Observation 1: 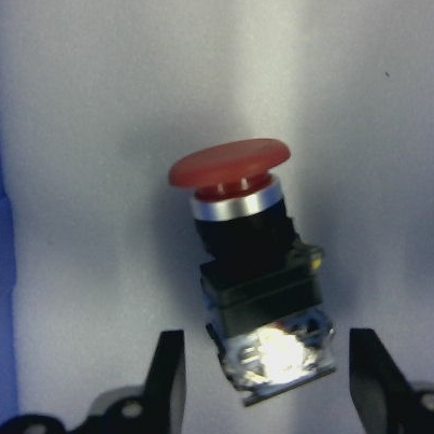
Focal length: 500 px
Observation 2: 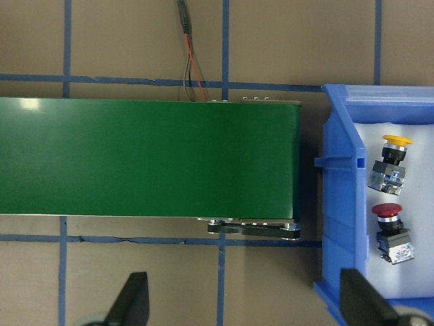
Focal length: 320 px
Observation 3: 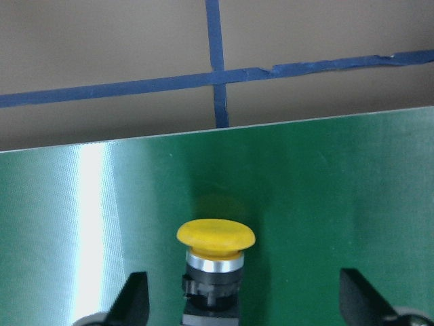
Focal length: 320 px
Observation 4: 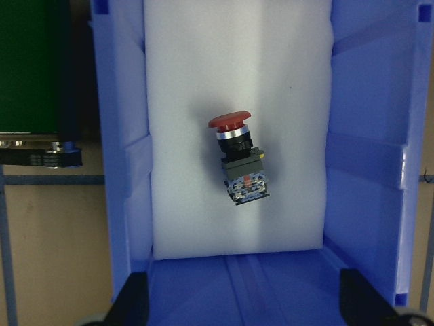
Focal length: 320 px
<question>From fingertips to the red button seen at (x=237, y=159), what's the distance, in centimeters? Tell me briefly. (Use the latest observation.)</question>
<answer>That's about 13.2 cm.</answer>
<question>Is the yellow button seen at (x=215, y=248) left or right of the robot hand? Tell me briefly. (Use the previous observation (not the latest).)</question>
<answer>From what I can see, left.</answer>
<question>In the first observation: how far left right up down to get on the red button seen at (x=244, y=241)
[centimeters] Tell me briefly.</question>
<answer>I'd say 0.7 cm to the left and 3.7 cm up.</answer>
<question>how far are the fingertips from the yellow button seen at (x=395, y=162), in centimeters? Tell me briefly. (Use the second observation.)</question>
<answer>Looks like 35.7 cm.</answer>
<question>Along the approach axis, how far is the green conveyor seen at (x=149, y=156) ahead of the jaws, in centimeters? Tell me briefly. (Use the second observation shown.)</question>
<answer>25.2 cm more.</answer>
